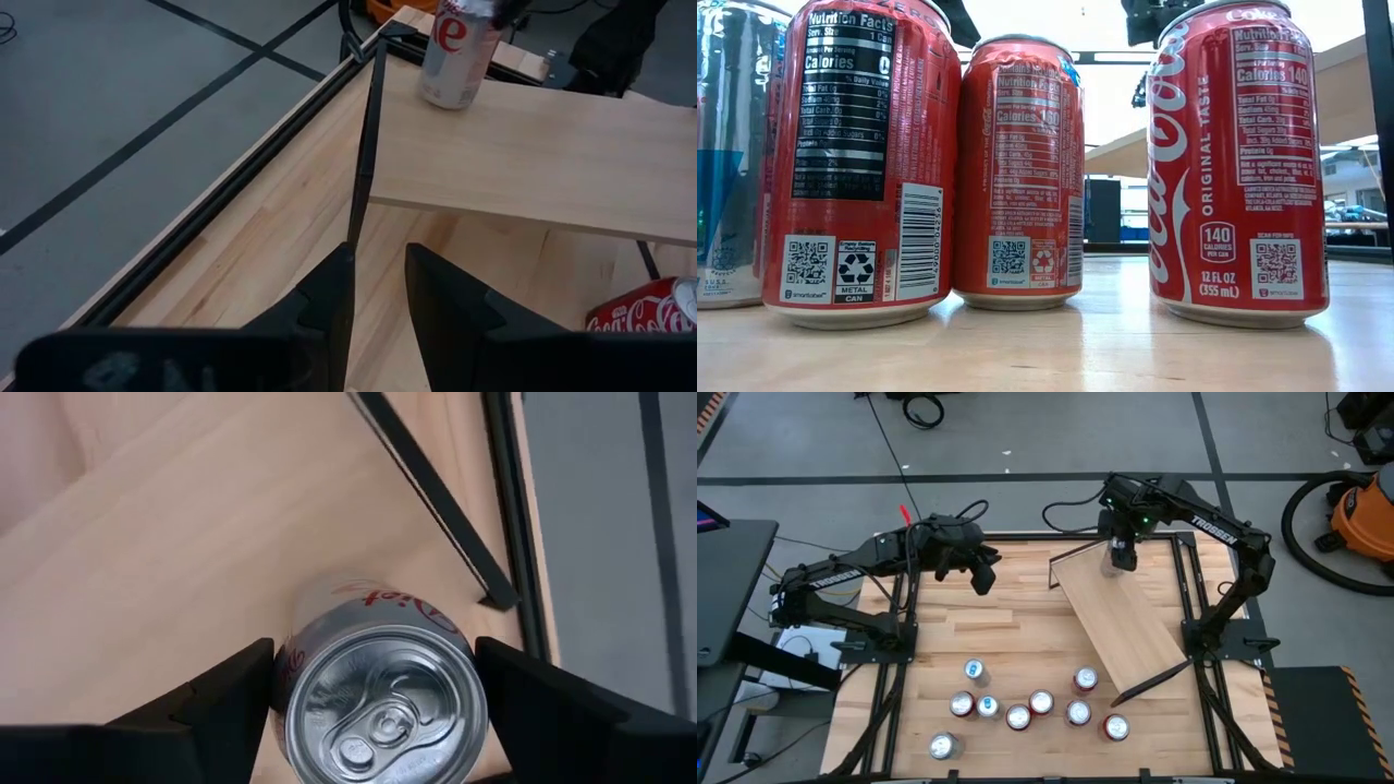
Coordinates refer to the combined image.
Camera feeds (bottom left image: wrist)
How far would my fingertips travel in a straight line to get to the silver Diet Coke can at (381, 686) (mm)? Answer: 20
